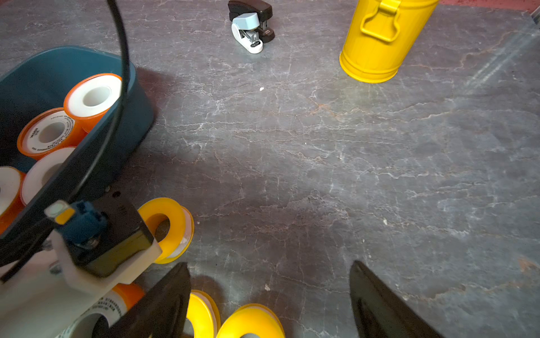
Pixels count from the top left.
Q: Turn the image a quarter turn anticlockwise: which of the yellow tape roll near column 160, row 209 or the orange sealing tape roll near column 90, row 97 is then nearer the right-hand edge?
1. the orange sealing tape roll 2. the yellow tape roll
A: 2
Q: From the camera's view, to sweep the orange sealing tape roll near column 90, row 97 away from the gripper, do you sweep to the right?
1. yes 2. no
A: 2
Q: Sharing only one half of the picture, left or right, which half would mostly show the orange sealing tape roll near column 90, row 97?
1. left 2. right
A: 1
